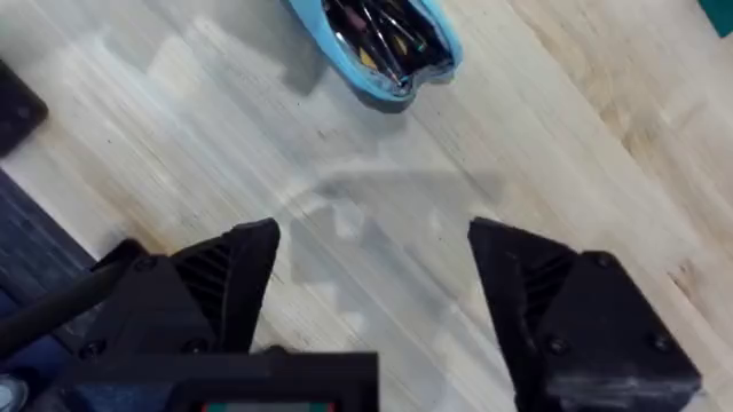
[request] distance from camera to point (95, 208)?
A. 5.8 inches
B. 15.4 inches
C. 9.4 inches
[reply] B. 15.4 inches
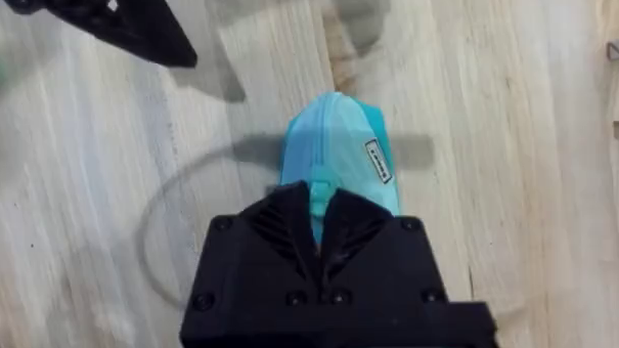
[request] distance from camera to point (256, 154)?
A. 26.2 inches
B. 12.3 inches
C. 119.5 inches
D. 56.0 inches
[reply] B. 12.3 inches
